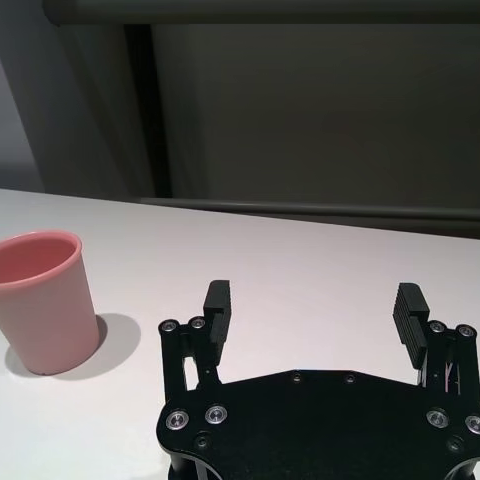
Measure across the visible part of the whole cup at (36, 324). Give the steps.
Physical span ≈ 9.9 cm
Opposite edges: (17, 236), (47, 375)
Span in pixels = √((47 - 17)² + (375 - 236)²) = 142 px
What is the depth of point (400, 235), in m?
0.442
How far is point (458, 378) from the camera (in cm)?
13.1
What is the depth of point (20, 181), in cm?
62.1
